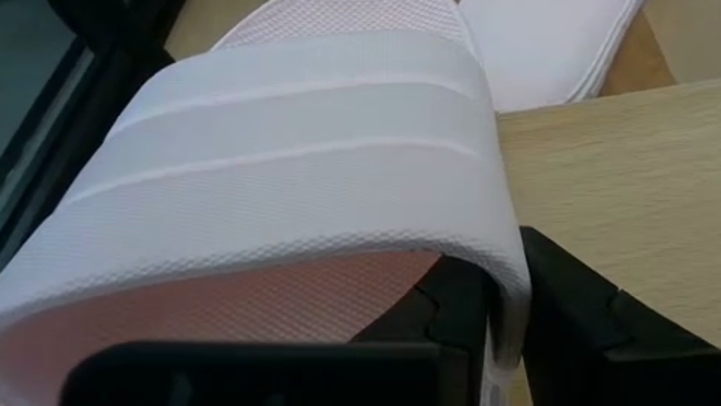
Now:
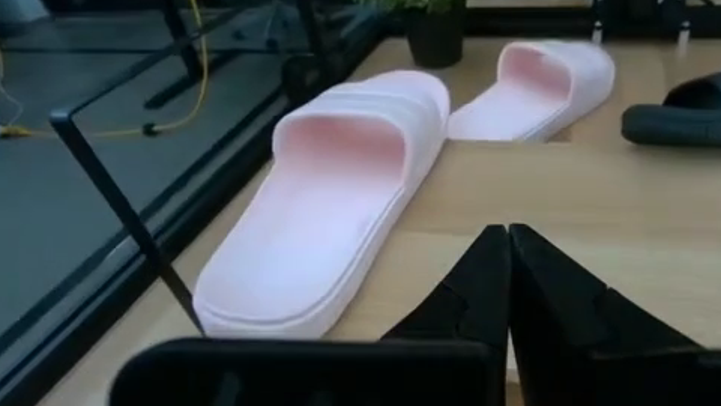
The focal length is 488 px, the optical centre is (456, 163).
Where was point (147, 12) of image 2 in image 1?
out of view
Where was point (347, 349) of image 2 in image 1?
on the gripper
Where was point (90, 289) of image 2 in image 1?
out of view
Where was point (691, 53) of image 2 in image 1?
out of view
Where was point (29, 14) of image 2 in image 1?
out of view
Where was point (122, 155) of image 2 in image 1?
out of view
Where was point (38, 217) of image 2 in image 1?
out of view
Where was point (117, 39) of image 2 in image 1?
out of view
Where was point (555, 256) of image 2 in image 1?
on the gripper
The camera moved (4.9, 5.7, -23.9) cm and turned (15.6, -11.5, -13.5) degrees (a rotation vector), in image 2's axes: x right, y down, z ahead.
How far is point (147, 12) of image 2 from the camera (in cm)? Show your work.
Match in image 1: out of view, so can't triangulate
Estimated depth ≈ 383.6 cm
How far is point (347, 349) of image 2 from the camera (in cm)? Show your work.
Match in image 1: it moves with the camera, so can't triangulate
Estimated depth ≈ 3.5 cm
